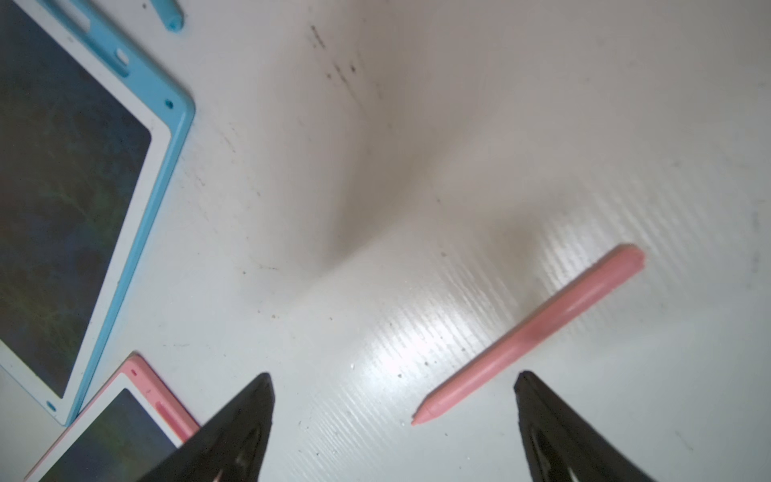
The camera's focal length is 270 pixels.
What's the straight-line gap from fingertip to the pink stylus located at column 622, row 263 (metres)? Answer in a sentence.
The gap between the jaw tips and the pink stylus located at column 622, row 263 is about 0.092 m.
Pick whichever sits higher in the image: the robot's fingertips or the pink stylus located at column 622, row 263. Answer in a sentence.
In the image, the pink stylus located at column 622, row 263 appears higher than the robot's fingertips.
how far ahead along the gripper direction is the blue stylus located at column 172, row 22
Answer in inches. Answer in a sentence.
Only counting the approach direction, the blue stylus located at column 172, row 22 is forward of the fingertip plane by 3.0 in.
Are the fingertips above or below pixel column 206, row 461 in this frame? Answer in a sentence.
In the frame, the fingertips are above pixel column 206, row 461.
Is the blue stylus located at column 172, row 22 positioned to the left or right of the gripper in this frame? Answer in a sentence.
Measured against the claw, the blue stylus located at column 172, row 22 lies left.
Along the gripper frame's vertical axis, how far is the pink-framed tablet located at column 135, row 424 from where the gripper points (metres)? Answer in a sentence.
In gripper coordinates, the vertical correction needed to align with the pink-framed tablet located at column 135, row 424 is 0.105 m down.
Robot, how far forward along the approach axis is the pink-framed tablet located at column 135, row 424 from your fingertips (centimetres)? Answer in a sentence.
Along the tool axis, the pink-framed tablet located at column 135, row 424 sits beyond the tool tip by 5.0 cm.
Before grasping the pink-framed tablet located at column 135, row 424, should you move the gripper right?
nope
